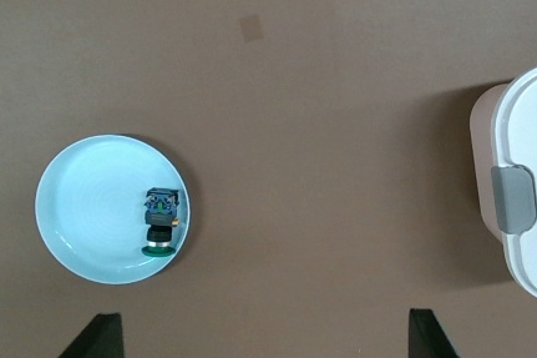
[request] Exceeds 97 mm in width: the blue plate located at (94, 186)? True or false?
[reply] True.
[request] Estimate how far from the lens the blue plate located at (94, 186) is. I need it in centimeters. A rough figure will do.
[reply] 59 cm.
